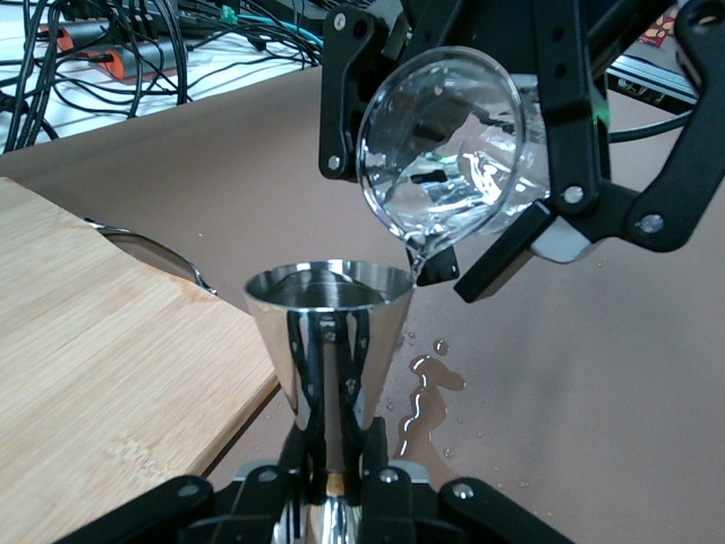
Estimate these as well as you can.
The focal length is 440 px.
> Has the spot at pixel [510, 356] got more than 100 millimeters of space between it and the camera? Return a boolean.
True
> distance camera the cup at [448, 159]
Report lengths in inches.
5.8 inches
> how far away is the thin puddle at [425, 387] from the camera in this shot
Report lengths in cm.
26.6 centimeters
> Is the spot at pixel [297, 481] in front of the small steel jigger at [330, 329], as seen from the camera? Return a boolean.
False
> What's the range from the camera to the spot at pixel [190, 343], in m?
0.230 meters
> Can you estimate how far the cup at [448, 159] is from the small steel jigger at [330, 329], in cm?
8.0 centimeters
